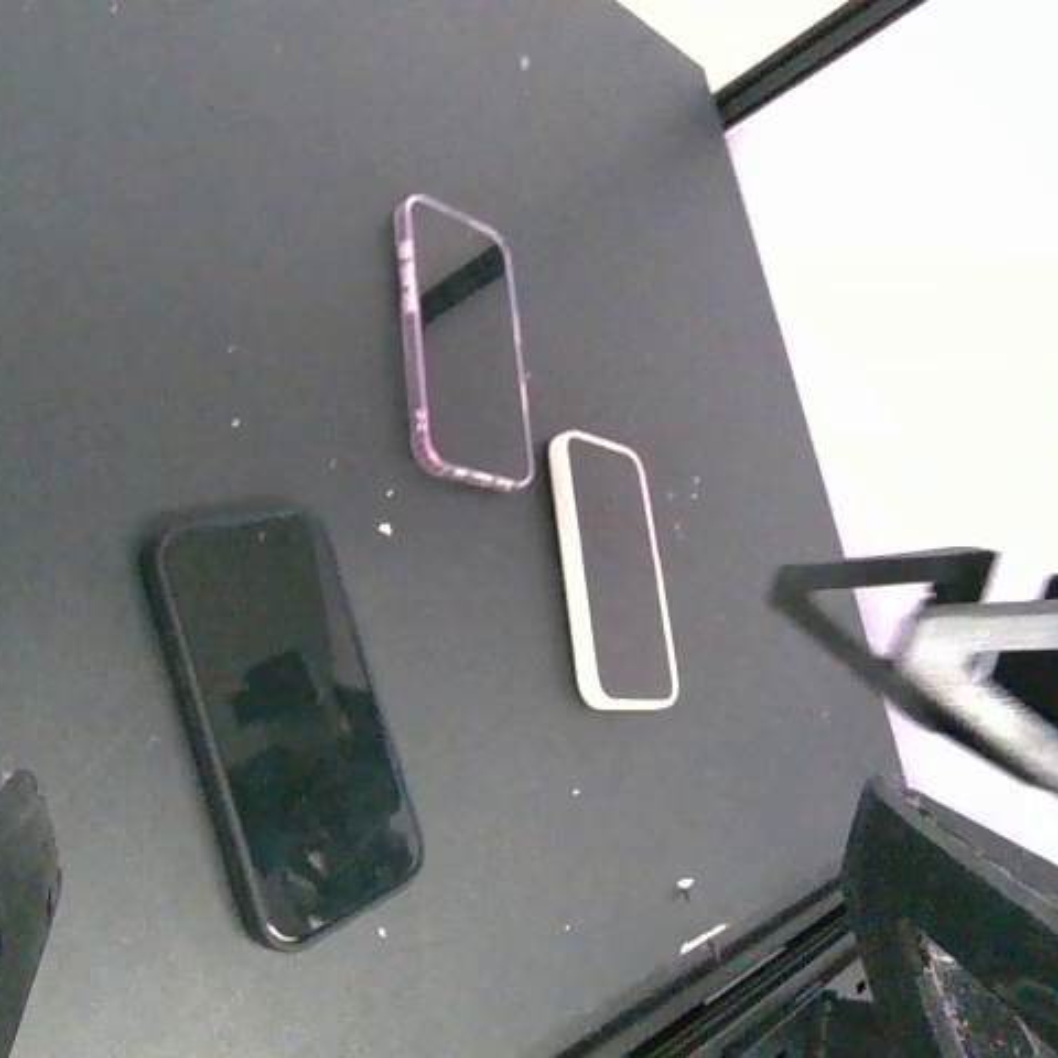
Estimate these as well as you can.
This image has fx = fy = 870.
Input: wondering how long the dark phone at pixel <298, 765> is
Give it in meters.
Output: It comes to about 0.15 m.
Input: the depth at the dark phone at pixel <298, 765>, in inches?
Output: 12 in or so.
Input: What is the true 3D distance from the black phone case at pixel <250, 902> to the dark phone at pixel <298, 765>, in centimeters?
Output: approx 5 cm
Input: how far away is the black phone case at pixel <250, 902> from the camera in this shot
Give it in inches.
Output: 11 in or so.
